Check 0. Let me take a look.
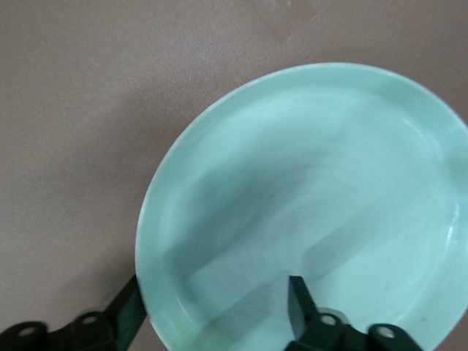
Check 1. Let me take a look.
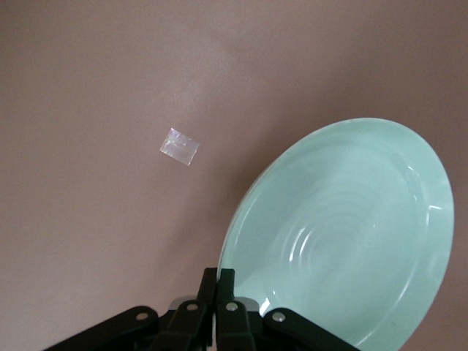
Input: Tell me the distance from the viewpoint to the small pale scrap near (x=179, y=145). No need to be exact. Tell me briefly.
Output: 25cm from the camera.
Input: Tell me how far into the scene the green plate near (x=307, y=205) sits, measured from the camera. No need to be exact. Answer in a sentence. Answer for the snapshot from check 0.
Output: I'd estimate 15cm.
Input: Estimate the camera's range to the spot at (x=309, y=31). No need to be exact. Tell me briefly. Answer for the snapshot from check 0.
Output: Depth: 13cm.
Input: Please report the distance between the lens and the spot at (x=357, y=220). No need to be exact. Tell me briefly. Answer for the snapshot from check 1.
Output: Approximately 19cm.
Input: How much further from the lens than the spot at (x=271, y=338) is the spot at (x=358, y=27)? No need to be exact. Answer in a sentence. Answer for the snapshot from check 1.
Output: The gap is 12cm.
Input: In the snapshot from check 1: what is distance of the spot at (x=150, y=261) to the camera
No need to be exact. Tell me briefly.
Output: Approximately 28cm.
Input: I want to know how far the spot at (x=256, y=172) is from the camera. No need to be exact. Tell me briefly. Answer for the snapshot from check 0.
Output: 14cm or so.
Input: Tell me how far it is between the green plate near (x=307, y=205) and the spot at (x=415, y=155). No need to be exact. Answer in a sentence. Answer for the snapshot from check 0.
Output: That's roughly 6cm.
